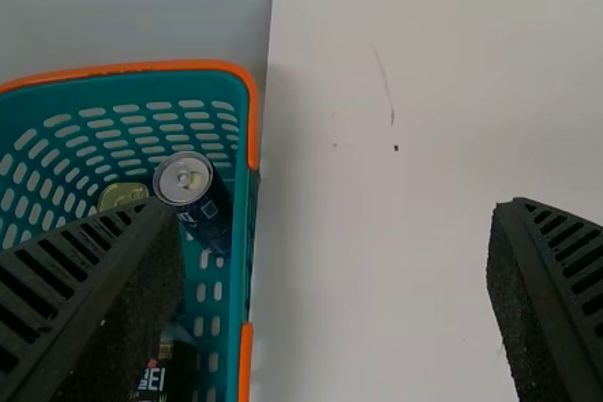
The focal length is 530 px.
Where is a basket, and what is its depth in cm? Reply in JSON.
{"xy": [30, 151], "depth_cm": 53.3}
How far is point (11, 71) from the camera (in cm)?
64.2
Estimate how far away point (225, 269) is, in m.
0.598
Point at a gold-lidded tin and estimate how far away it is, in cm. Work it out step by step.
Position in the image: (115, 194)
Edge pixels: (99, 200), (144, 185)
Span in pixels = √((144 − 99)² + (200 − 185)²) = 47 px
Real span ≈ 5.1 cm
Depth = focal length × real span / span in pixels = 530 × 5.1 / 47 = 57.5 cm
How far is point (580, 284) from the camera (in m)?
0.090
